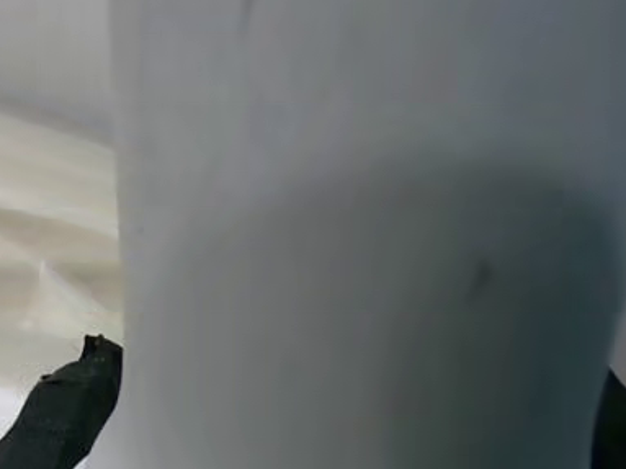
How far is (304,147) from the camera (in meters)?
0.055

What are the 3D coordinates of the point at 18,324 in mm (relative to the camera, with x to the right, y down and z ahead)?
(-119, 36, 256)

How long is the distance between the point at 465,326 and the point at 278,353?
1.6 cm

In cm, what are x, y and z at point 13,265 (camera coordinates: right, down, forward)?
(-13.2, 1.4, 28.0)

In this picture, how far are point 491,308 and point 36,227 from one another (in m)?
0.295

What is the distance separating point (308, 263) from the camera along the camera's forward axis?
0.055 meters

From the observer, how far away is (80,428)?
0.225 feet

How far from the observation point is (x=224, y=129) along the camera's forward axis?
57mm

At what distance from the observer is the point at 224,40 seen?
0.057 meters

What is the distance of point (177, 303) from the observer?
0.061 metres

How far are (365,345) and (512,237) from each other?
15 mm

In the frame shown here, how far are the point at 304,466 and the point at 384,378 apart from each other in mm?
11

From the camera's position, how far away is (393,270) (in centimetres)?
5.4

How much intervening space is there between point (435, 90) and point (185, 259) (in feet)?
0.086

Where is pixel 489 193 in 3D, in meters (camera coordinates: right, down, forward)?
(0.014, -0.003, 0.055)

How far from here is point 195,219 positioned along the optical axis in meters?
0.059

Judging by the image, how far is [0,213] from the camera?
31.3 centimetres
